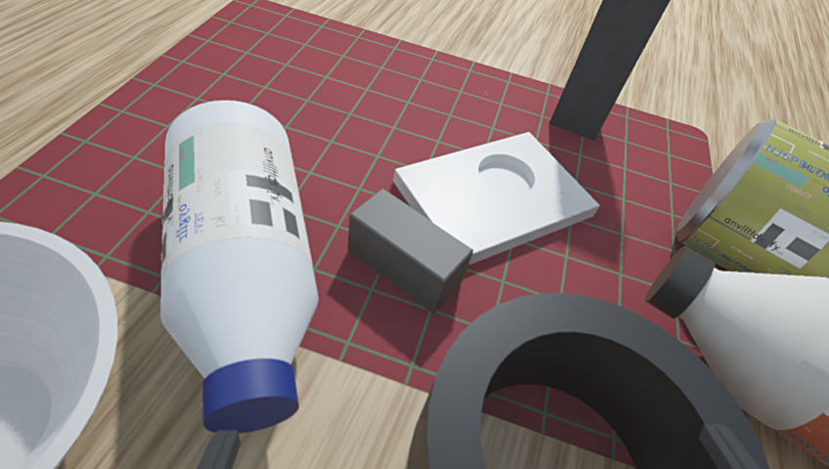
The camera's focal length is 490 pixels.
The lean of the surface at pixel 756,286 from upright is 60°.
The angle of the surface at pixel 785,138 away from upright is 85°.
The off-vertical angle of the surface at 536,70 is 90°.
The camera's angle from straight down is 40°.
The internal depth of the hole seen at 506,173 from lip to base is 7 millimetres.
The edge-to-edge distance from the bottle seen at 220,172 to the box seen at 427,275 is 20 millimetres.
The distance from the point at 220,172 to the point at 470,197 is 129 millimetres.
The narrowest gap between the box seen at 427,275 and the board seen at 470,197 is 4 millimetres.
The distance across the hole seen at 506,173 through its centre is 33 millimetres.
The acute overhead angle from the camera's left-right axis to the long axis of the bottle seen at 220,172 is 74°.
